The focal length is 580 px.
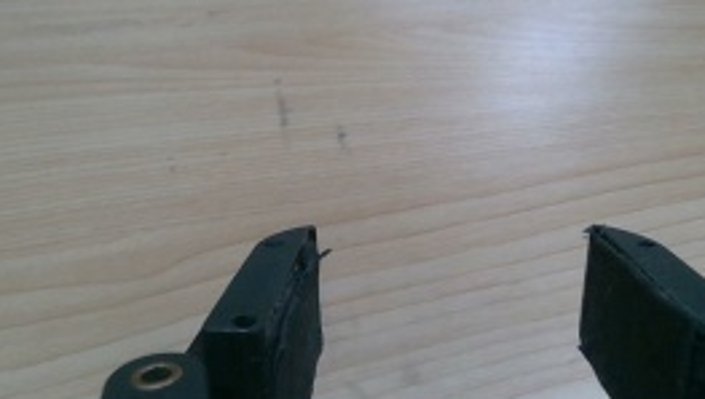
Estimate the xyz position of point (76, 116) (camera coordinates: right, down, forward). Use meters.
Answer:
(-0.102, -0.031, 0.224)

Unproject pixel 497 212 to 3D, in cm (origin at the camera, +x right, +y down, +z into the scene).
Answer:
(5.1, 0.5, 20.1)

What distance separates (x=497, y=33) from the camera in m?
0.272

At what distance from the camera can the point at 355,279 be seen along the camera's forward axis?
0.596 feet

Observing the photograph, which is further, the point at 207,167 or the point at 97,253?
the point at 207,167

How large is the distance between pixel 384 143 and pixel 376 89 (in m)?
0.032

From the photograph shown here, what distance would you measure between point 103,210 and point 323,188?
73mm

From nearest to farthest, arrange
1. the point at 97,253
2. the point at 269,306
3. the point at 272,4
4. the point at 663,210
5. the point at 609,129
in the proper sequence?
the point at 269,306 < the point at 97,253 < the point at 663,210 < the point at 609,129 < the point at 272,4

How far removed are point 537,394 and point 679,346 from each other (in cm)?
9.6

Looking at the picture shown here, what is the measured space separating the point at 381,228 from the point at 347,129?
4.9 cm

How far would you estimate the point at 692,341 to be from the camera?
0.068m

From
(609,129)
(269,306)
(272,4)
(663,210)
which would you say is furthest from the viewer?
(272,4)

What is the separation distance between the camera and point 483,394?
15.8 centimetres

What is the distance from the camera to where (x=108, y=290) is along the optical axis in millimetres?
176

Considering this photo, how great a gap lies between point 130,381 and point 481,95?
20.3 cm

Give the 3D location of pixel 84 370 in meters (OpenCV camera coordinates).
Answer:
(-0.073, 0.047, 0.160)

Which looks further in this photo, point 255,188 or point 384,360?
point 255,188

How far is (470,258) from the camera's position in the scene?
0.618 ft

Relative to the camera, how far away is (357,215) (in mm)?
198

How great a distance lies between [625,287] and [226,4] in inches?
9.43

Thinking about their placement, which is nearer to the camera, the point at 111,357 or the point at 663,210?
the point at 111,357

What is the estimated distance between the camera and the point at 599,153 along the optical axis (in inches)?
8.77

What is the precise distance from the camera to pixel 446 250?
19.0 cm
